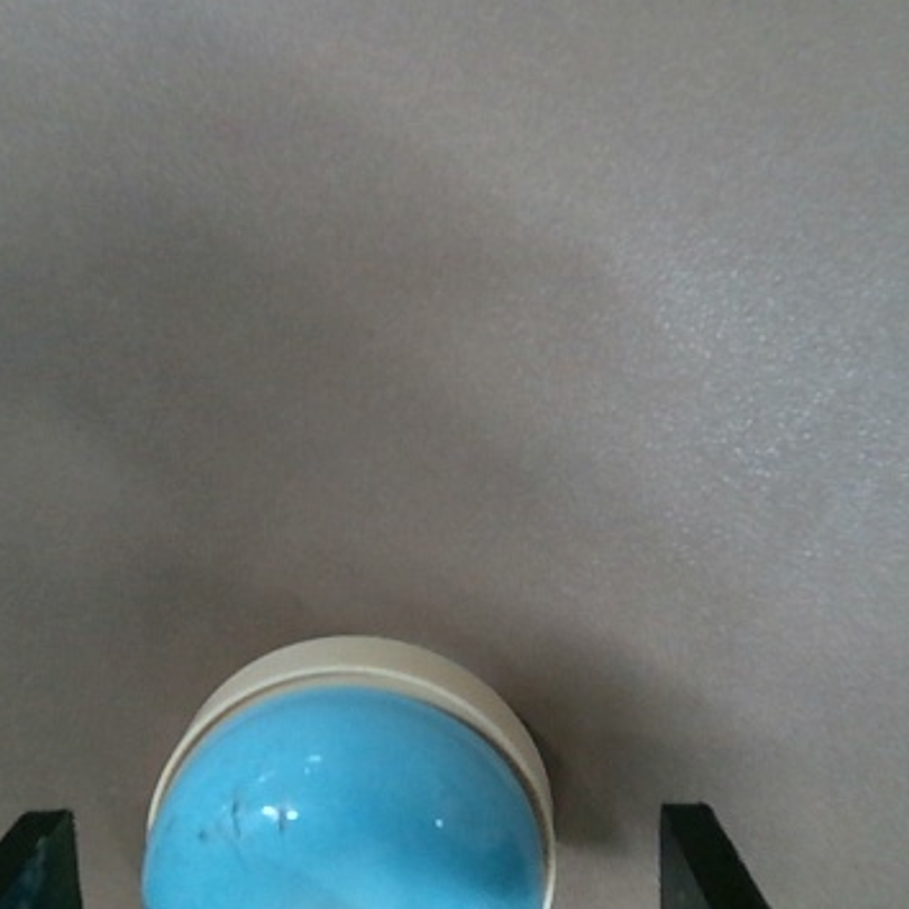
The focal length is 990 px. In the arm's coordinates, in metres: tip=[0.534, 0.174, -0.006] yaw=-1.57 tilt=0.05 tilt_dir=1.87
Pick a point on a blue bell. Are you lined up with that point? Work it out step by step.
Blue bell: pixel (346, 884)
Spot straight below the gripper: (368, 825)
Gap right in the image: about 0.002 m
Gap up in the image: about 0.012 m (as if seen from straight overhead; perspective puts the point's pixel below the landing spot)
Image right, in the arm's axes = (cos(yaw), sin(yaw)) = (cos(-1.57), sin(-1.57)) = (0.001, -1.000)
Image up, in the arm's axes = (-sin(yaw), cos(yaw)) = (1.000, 0.001)
Move = gap right * image right + gap up * image up = 0.002 * (0.001, -1.000) + 0.012 * (1.000, 0.001) = (0.012, -0.002) m
New position = tip + move = (0.534, 0.174) + (0.012, -0.002) = (0.546, 0.172) m
Length of the move = sqrt(0.012^2 + (-0.002)^2) = 0.012 m
Lined up (within 0.02 m)? 0.012 < 0.02, so yes
